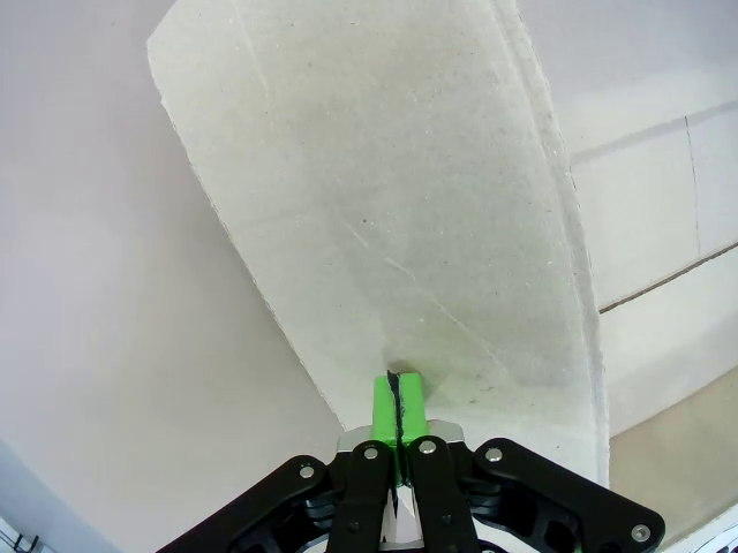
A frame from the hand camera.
What distance is the spot at pixel [609, 135] from the camera at, in centimeters? Answer in JSON. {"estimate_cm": 17.5}
Say which is nearer to the lens: the spot at pixel [375, 302] or the spot at pixel [679, 214]. Answer in JSON. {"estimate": "spot at pixel [375, 302]"}
How far apart, point to point, are the spot at pixel [375, 302] and the spot at pixel [609, 135], in centimeters? Answer in JSON. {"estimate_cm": 14.8}
The spot at pixel [648, 386] is how far from the camera, in centimeters? Answer in JSON. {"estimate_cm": 24.3}
For the spot at pixel [700, 368] and the spot at pixel [211, 60], whose distance to the camera is larger? Answer in JSON. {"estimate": "spot at pixel [700, 368]"}
Camera-to-spot at pixel [106, 275] range, in centimeters? Answer in JSON. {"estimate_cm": 20.7}
The spot at pixel [700, 368] and the spot at pixel [106, 275]: distance, in centimeters? Answer in JSON. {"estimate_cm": 40.9}
